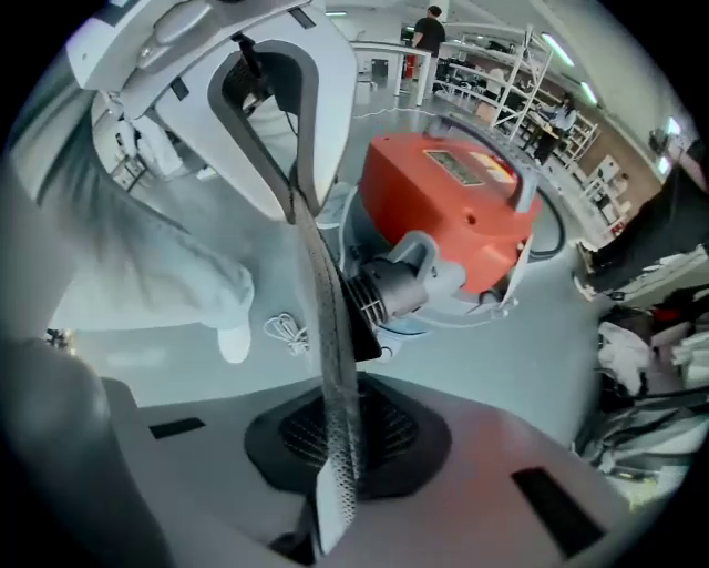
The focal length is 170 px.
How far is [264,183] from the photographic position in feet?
0.23

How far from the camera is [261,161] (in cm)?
6.5

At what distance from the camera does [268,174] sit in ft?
0.22

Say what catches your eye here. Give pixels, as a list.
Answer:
- white cable (287,330)
- orange vacuum cleaner (454,204)
- dust bag (327,332)

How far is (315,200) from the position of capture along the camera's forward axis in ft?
0.26

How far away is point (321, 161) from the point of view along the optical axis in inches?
2.71

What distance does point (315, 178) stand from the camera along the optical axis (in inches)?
2.85
